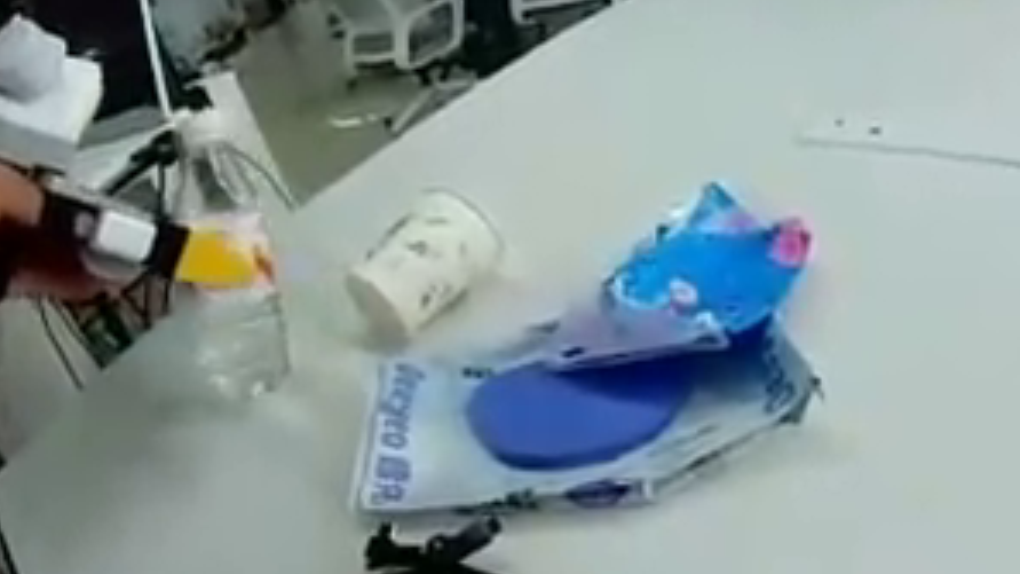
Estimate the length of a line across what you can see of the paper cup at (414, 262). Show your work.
True span ≈ 5.7 cm
Opposite edges: (387, 235), (453, 300)
Apparent span = √((453 − 387)² + (300 − 235)²) = 93 px
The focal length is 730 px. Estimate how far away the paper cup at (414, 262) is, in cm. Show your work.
Depth = focal length × true span ÷ apparent span = 730 × 5.7 ÷ 93 = 44.7 cm
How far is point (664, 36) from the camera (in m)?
0.82
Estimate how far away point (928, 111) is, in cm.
48.2
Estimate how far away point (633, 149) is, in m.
0.57
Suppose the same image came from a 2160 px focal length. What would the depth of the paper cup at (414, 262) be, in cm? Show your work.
Depth = focal length × true span ÷ apparent span = 2160 × 5.7 ÷ 93 = 132.4 cm
